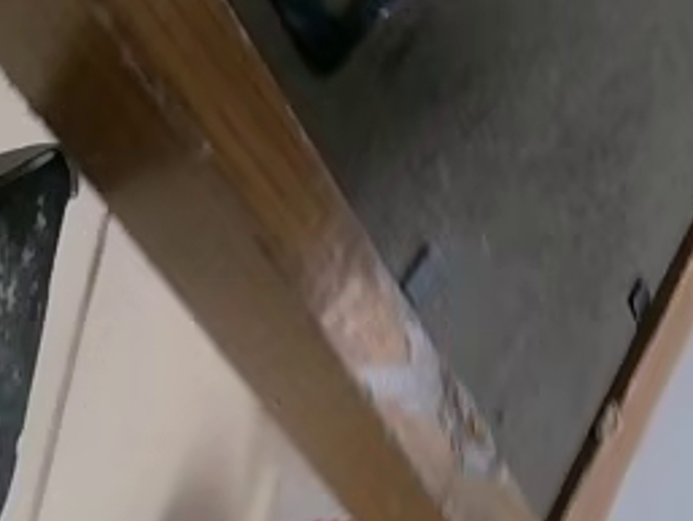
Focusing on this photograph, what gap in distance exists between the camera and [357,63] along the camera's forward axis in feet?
0.36

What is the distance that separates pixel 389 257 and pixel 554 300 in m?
0.05

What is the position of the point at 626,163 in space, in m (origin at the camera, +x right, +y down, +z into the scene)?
(0.047, -0.016, 0.177)

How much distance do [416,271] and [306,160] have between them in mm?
26

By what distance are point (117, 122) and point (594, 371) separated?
104 millimetres

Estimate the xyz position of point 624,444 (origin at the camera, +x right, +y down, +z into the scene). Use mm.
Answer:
(46, 30, 182)

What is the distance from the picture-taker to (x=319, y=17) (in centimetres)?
10.3

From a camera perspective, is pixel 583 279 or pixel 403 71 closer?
pixel 403 71

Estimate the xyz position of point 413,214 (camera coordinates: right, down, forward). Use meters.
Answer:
(0.008, -0.005, 0.120)

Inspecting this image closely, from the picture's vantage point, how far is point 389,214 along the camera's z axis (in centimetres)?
11.5

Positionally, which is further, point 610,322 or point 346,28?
point 610,322

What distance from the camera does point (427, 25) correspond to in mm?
120

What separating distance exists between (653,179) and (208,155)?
0.388 ft

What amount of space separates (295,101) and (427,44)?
2.6 centimetres

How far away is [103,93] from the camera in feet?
0.29

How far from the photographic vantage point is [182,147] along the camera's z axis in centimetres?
9.1

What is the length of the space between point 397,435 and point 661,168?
97mm

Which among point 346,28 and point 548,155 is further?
point 548,155

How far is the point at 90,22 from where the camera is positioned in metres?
0.08

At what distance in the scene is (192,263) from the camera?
0.10 m

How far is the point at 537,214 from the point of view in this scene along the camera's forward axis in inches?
5.88
